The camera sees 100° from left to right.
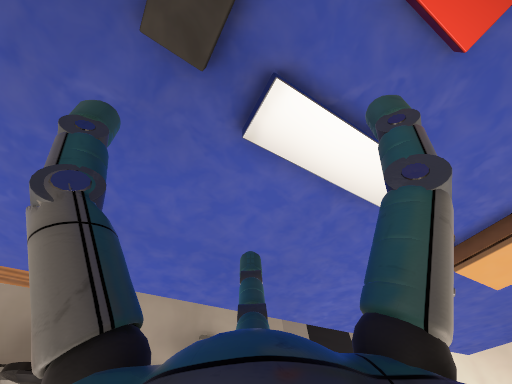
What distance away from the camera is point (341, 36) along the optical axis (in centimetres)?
21.5

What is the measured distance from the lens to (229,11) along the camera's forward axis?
18.7 cm

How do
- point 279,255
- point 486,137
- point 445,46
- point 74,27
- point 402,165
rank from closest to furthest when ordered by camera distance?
point 402,165 → point 74,27 → point 445,46 → point 486,137 → point 279,255

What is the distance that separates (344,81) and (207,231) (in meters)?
0.306

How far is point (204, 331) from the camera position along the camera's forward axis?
5.551 feet

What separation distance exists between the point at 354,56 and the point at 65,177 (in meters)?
0.269

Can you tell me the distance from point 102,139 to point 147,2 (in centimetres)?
16.3

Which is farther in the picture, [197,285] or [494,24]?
[197,285]

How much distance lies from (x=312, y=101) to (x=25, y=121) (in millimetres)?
332

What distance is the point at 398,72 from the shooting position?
23.9 centimetres

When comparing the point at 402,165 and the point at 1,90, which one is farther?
the point at 1,90

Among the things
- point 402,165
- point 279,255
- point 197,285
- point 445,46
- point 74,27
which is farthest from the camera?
point 197,285

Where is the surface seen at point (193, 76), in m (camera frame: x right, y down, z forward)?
(-0.068, -0.125, 0.231)

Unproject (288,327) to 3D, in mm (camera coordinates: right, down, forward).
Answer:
(143, 598, 942)

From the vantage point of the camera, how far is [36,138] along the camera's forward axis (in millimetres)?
263

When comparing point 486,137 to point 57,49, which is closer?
point 57,49

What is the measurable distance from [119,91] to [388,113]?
264 millimetres

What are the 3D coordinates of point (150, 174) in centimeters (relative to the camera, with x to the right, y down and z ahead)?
(-15.0, -2.5, 30.4)

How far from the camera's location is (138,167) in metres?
0.296

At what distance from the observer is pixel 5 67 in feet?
0.712

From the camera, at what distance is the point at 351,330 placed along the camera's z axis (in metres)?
0.722

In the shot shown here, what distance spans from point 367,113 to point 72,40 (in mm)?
275

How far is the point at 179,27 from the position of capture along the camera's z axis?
0.609 feet
